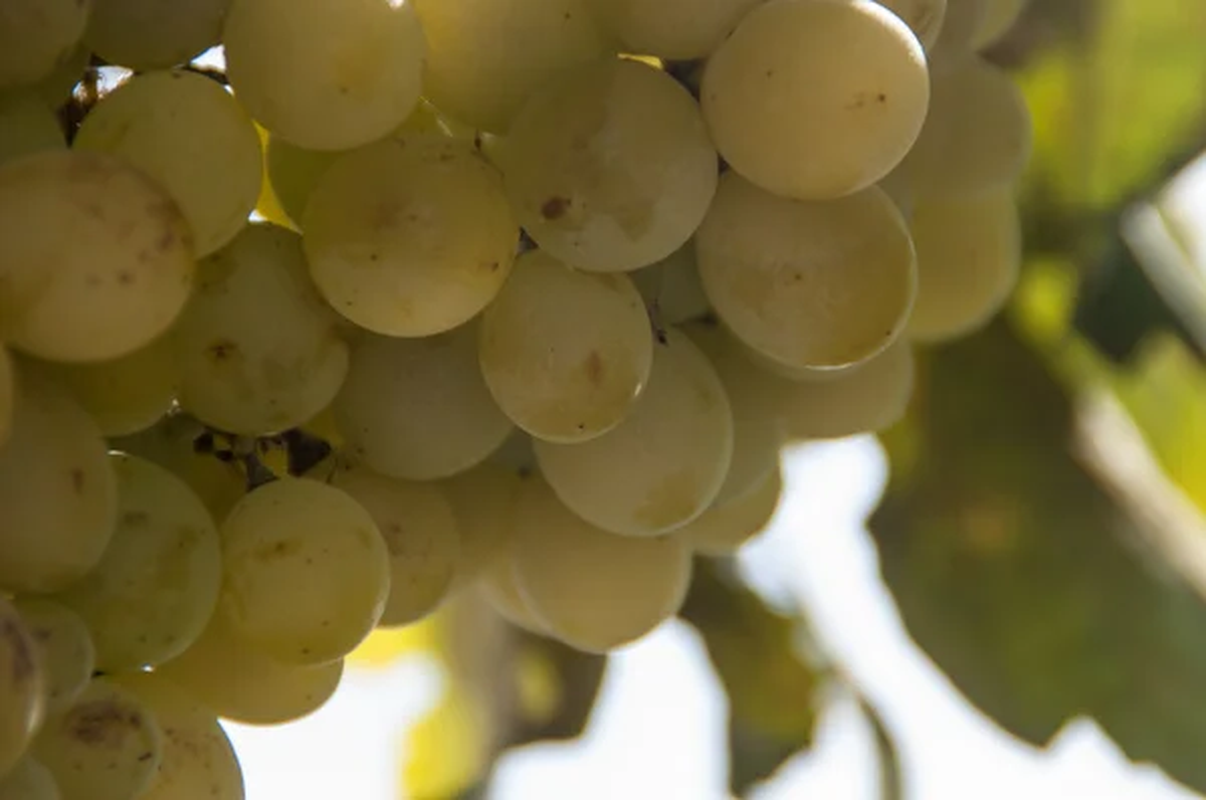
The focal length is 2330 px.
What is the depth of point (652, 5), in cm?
20.1
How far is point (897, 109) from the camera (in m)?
0.198
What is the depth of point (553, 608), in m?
0.229
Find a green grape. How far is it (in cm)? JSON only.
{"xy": [149, 571], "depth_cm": 19.7}
